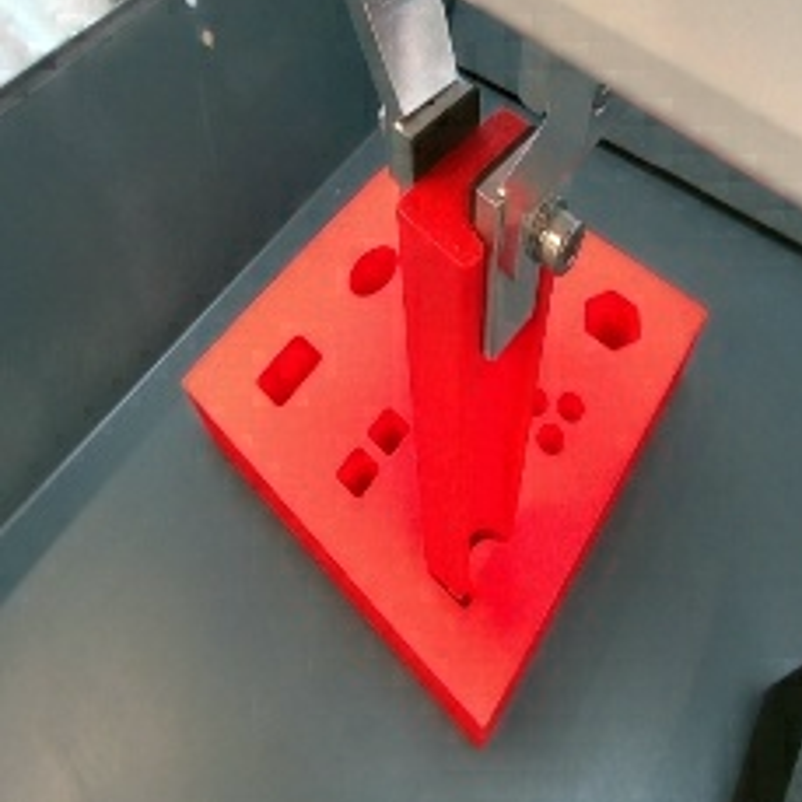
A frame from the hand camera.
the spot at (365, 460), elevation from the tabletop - 2 in.
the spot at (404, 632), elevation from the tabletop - 2 in.
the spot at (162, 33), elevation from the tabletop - 5 in.
